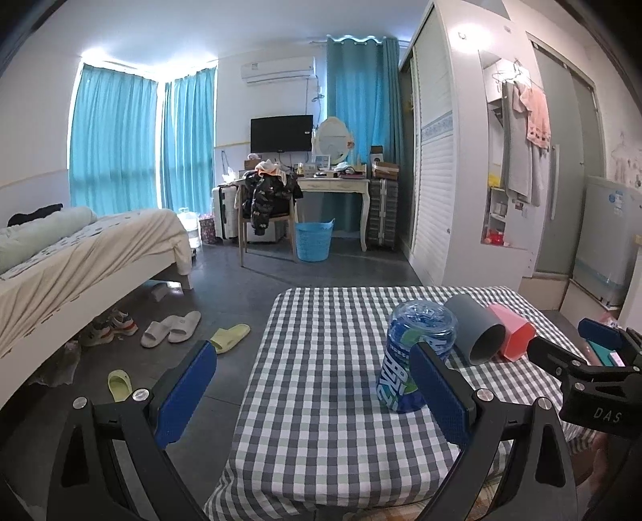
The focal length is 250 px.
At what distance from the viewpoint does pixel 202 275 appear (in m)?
1.851

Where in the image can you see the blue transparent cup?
(401, 360)

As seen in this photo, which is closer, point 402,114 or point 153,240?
point 153,240

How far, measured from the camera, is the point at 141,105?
83.64 inches

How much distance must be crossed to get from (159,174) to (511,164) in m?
3.925

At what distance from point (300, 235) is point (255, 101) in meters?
1.858

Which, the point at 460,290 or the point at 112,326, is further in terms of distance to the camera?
the point at 112,326

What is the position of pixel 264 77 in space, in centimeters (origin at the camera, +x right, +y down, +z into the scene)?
(-55.8, -230.2, 215.4)

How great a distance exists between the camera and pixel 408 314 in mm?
212

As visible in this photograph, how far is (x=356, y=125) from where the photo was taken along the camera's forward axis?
232.6 cm

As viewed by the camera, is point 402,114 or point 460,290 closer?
point 460,290

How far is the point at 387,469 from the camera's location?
0.536 feet

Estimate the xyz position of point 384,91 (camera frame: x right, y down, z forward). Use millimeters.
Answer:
(799, -2019, 2091)

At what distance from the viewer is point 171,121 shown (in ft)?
8.656

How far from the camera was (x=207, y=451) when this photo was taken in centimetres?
58.8

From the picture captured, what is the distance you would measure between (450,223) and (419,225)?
699mm

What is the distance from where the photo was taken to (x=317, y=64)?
6.824ft

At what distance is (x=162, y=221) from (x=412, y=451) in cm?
155.3
